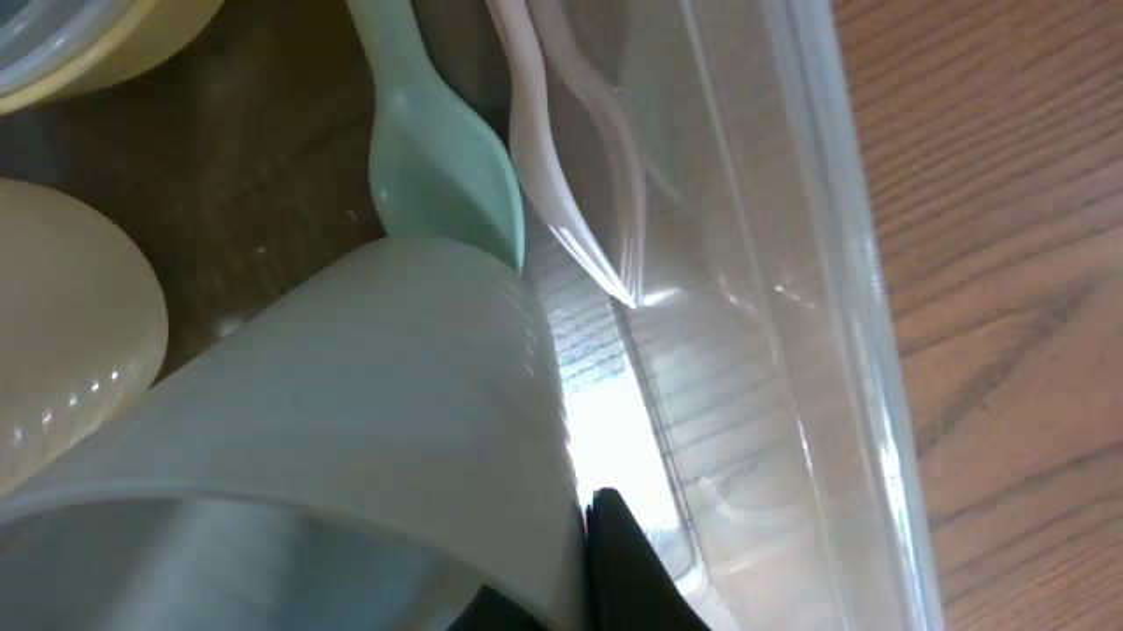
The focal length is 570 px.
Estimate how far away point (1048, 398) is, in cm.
18.4
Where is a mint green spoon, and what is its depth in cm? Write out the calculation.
Location: (443, 172)
Edges: (372, 142), (490, 128)
Span in pixels = √((490 − 372)² + (142 − 128)²) = 119 px
True span ≈ 2.7 cm
Distance from the camera = focal length × true span / span in pixels = 570 × 2.7 / 119 = 12.9 cm
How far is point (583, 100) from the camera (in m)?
0.14
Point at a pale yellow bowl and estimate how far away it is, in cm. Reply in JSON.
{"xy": [146, 32], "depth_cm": 10.6}
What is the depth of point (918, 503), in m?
0.19
